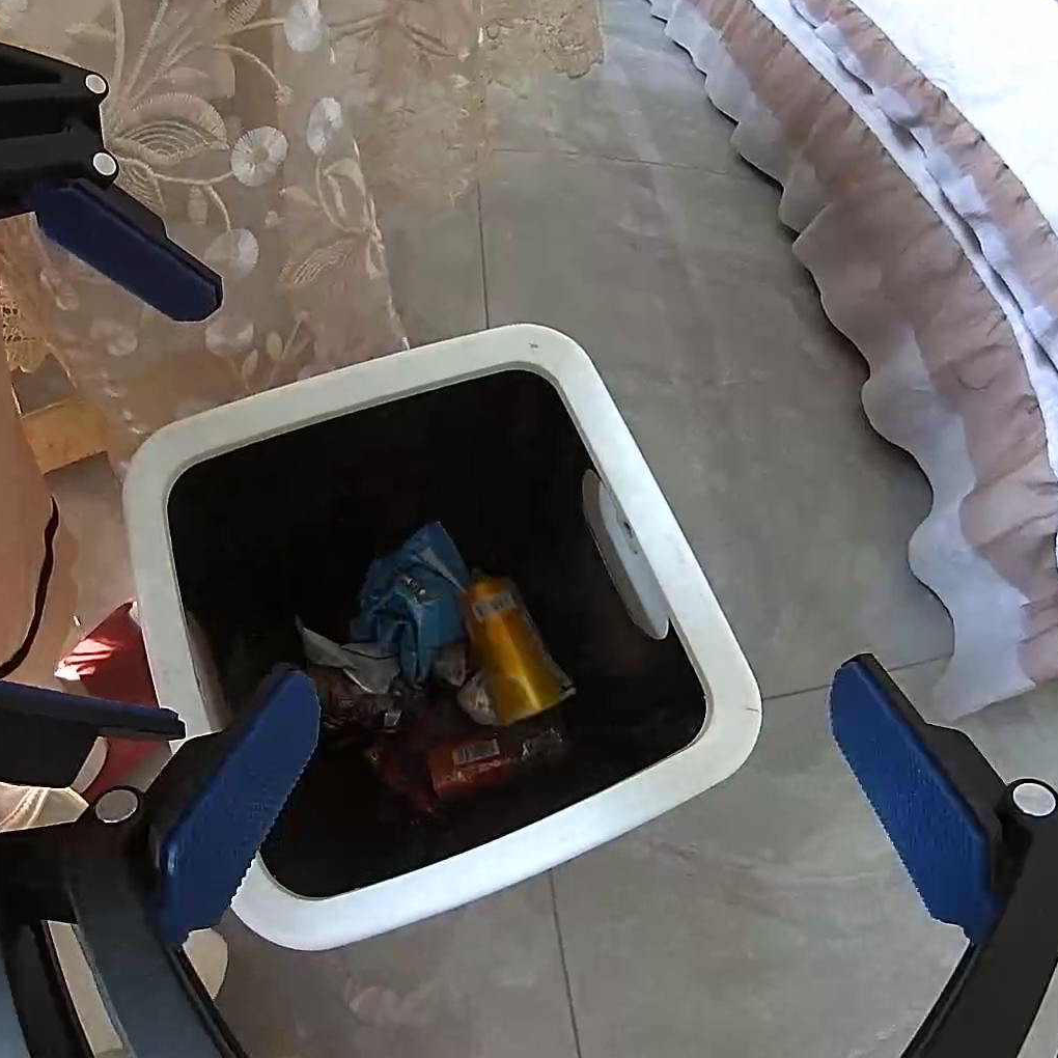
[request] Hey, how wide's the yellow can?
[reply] Probably around 4.6cm.
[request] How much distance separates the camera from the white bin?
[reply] Close to 24.6cm.
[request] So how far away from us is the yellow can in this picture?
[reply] The yellow can sits about 39.5cm away.
